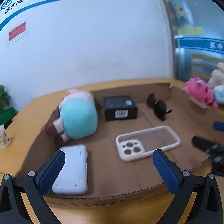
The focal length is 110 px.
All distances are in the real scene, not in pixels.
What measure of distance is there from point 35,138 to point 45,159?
46 mm

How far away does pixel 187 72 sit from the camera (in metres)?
0.776

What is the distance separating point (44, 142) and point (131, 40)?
35.99 inches

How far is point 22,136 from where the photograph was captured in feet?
0.964

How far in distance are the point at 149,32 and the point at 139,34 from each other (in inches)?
4.41

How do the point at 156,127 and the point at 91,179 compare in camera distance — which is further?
the point at 156,127

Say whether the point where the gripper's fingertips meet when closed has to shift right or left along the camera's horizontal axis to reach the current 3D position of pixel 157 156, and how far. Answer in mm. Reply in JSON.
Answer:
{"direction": "right", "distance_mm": 51}

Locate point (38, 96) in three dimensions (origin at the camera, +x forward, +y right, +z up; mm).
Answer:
(806, -673, 159)

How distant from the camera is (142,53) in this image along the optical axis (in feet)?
2.611

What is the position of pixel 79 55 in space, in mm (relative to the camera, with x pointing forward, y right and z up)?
(728, -248, 455)

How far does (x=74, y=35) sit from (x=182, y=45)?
3.142 feet

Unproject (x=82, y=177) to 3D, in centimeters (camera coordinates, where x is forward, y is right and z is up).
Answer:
(14.3, -4.7, -10.6)

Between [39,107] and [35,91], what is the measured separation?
1.238 ft

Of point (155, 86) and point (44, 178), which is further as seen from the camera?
point (155, 86)

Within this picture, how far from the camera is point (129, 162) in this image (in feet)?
0.625

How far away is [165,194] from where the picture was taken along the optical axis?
4.71 inches

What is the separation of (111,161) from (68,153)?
87mm

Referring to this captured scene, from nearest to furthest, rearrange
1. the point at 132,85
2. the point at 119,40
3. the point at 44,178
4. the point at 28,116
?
the point at 44,178
the point at 132,85
the point at 28,116
the point at 119,40

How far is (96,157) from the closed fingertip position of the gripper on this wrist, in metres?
0.099

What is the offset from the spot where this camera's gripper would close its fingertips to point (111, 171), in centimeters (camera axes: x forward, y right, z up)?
(4.7, 0.4, -6.6)

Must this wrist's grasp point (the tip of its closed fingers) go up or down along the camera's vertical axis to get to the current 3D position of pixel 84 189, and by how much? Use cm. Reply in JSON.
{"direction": "down", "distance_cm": 7.5}

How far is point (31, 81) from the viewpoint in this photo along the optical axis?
725 millimetres

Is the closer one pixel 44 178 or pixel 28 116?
pixel 44 178

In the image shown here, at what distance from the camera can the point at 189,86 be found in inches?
17.57

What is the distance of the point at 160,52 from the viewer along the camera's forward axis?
31.71 inches

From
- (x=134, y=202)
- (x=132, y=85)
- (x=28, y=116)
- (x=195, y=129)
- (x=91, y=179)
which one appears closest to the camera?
(x=134, y=202)

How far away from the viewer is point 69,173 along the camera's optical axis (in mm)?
147
